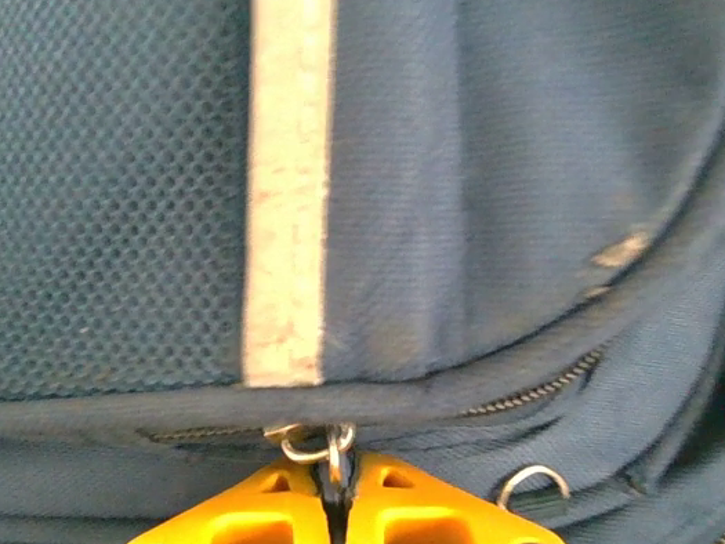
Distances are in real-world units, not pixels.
Measured point to point, the spot at x=470, y=188 and the spot at x=31, y=312 are six centimetres apart.
In this image, the depth of the spot at x=205, y=539 is roughly six centimetres.
The estimated depth of the spot at x=127, y=315 from the camera is seven centimetres.
The Euclidean distance from the spot at x=127, y=315 to the spot at x=286, y=470 measures three centimetres.
